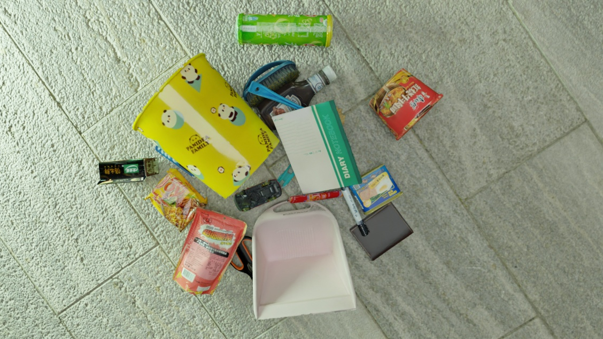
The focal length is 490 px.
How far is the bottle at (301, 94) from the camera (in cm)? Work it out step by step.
Edges: (261, 118), (331, 67)
Physical size across the view ≈ 20.2 cm
Size in the image = √((331 - 261)² + (118 - 67)²) = 87 px
Distance = focal length × physical size / size in the image = 490 × 20.2 / 87 = 113.8 cm
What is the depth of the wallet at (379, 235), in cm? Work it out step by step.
Edges: (360, 246), (402, 217)
Physical size across the view ≈ 12.3 cm
Size in the image = √((402 - 360)² + (246 - 217)²) = 51 px
Distance = focal length × physical size / size in the image = 490 × 12.3 / 51 = 118.2 cm
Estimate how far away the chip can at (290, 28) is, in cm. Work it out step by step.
Edges: (237, 29), (332, 31)
Physical size across the view ≈ 21.9 cm
Size in the image = √((332 - 237)² + (31 - 29)²) = 95 px
Distance = focal length × physical size / size in the image = 490 × 21.9 / 95 = 113.0 cm
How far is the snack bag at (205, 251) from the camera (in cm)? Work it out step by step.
Edges: (223, 214), (194, 294)
Physical size across the view ≈ 20.4 cm
Size in the image = √((223 - 194)² + (294 - 214)²) = 85 px
Distance = focal length × physical size / size in the image = 490 × 20.4 / 85 = 117.6 cm
